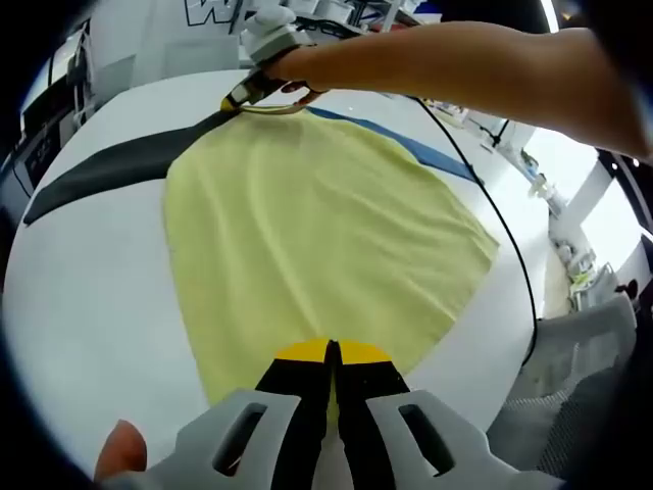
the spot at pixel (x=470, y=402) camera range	109 mm
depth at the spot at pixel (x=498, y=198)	405 mm
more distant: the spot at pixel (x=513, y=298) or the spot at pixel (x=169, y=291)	the spot at pixel (x=513, y=298)
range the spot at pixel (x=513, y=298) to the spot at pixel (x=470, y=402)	160 mm
